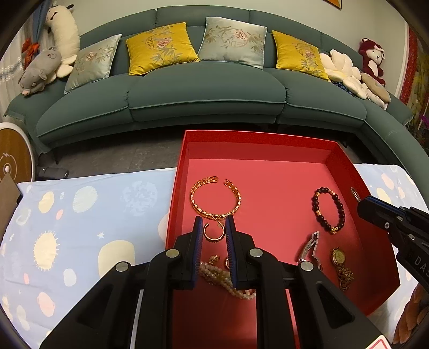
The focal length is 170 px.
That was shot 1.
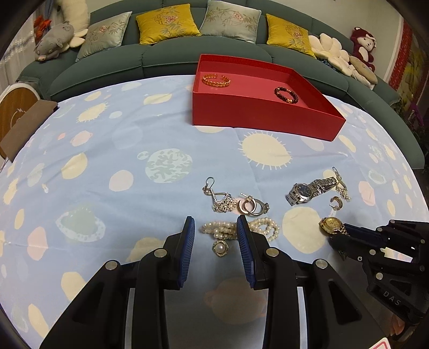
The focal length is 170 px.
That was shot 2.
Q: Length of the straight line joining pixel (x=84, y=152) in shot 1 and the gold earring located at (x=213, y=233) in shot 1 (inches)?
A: 45.6
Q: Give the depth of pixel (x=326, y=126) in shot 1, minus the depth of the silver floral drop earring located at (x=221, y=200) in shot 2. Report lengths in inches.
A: 24.4
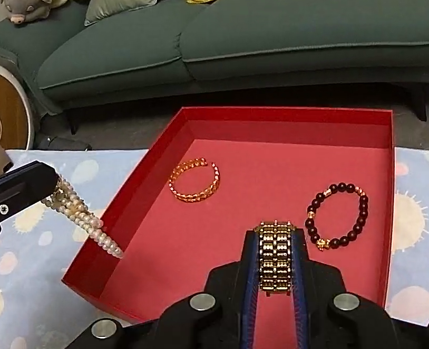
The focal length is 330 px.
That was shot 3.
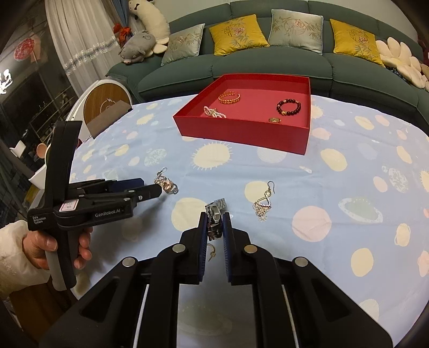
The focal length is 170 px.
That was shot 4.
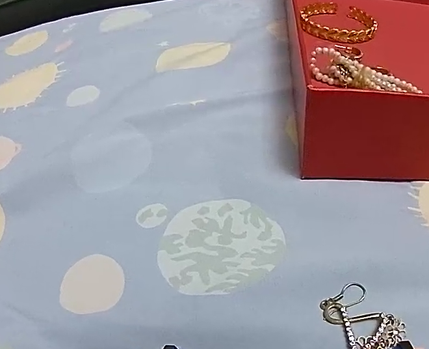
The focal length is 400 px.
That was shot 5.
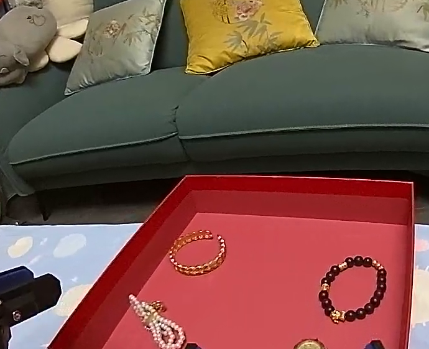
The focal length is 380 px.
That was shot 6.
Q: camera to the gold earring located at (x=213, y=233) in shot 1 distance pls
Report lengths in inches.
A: 6.6
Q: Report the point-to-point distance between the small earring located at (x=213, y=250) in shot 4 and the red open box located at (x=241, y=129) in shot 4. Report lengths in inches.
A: 7.0
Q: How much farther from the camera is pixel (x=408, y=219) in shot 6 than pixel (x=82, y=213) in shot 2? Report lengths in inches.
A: 7.6
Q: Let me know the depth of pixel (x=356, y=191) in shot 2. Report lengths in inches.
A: 6.9
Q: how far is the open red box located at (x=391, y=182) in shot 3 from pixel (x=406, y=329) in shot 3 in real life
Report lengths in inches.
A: 7.3
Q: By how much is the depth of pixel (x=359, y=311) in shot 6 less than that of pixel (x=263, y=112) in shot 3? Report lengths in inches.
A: 3.2
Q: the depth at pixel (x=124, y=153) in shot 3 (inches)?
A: 17.3
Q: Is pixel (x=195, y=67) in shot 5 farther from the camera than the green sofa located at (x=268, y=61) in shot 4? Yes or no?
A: no
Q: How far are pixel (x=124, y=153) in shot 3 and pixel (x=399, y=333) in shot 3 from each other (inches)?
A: 16.4
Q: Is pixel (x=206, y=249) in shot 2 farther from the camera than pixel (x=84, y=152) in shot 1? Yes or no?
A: no
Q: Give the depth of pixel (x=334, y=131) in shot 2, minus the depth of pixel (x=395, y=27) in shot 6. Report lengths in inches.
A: -31.1
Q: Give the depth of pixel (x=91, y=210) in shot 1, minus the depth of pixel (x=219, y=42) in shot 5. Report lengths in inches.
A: -4.3
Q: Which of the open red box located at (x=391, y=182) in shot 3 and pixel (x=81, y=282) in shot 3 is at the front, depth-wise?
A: open red box located at (x=391, y=182) in shot 3
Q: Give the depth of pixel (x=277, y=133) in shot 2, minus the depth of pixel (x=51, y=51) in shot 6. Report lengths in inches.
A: -48.7
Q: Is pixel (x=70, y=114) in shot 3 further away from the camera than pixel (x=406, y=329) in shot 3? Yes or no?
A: yes
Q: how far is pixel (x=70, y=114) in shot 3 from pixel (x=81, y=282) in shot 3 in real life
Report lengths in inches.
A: 52.8
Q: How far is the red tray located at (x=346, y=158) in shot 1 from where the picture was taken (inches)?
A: 7.6
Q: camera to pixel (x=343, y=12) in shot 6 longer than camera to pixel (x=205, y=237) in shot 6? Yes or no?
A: yes
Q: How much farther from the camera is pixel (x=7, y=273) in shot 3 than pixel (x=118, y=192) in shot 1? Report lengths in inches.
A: 5.8
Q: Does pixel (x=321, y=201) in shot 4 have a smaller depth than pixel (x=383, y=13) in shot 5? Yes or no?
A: yes
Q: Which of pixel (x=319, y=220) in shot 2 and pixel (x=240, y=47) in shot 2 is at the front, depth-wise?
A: pixel (x=319, y=220) in shot 2
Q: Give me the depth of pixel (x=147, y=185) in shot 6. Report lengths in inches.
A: 58.3
